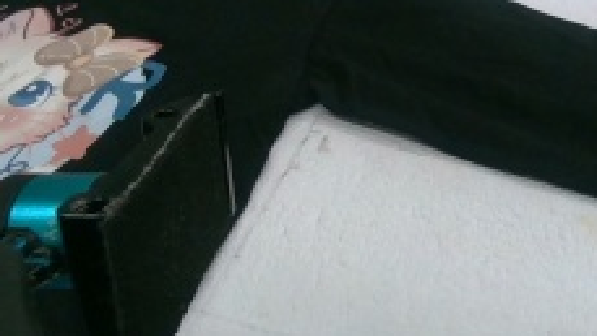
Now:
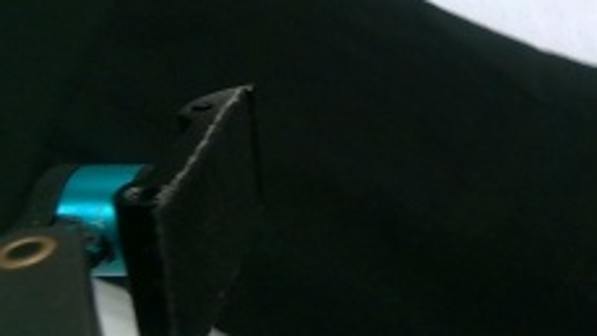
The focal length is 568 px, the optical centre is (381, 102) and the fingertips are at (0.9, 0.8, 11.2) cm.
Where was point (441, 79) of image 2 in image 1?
[530, 39]
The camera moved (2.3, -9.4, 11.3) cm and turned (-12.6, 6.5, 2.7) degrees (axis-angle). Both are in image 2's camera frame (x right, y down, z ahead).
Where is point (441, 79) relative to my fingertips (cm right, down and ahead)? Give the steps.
Match in image 1: (530, 39)
Lens distortion: small
With the camera's turn undone = (530, 39) rotated by (12.6, -6.5, -2.7) degrees = (462, -96)
Disparity in y = -96 - 79 = -175 px
Pixels from centre = -96 - 102 = -198 px
Depth = (focal length · move down - pixels from centre · move ahead) / disparity = (568 · (-9.4) - (-198) · 11.3) / (-175) = (-5339.2 - (-2237.4)) / (-175) = -3101.8 / (-175) = 17.7 cm
Right of the camera = (x - centre x) · depth / focal length = (441 - 381) · 17.7 / 568 = 1.9 cm
Down from the camera = (y - centre y) · depth / focal length = (79 - 102) · 17.7 / 568 = -0.7 cm
Offset = (right, down, depth) - fingertips = (1.9, -0.7, 17.7) - (0.9, 0.8, 11.2) = (1.0, -1.5, 6.5) cm
If I closed now, would that point be between the fingertips? no
